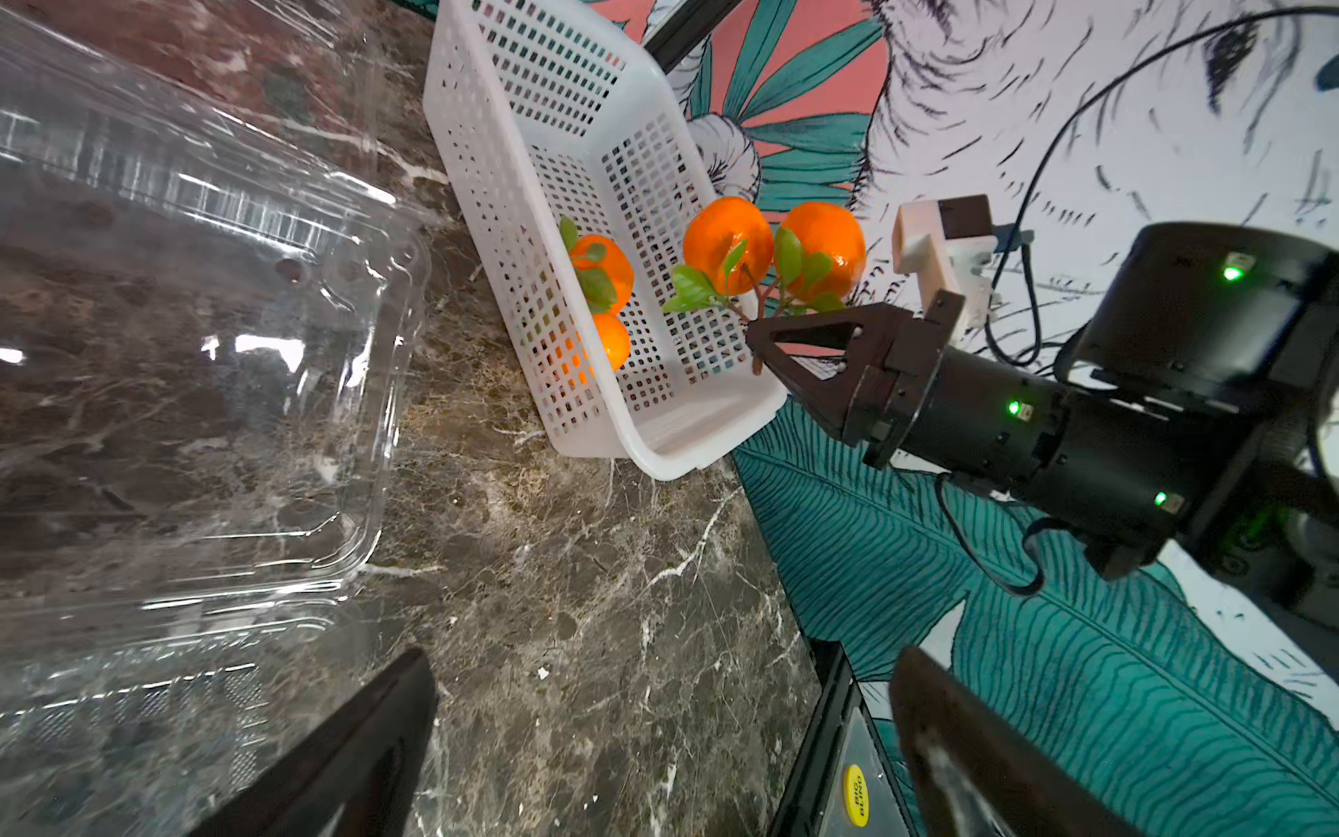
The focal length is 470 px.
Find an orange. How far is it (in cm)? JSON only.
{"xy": [732, 222], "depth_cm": 28.5}
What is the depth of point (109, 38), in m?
0.23
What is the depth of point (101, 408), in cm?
18.7
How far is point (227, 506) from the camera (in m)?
0.21
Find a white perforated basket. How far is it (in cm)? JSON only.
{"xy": [555, 117], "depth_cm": 45.2}
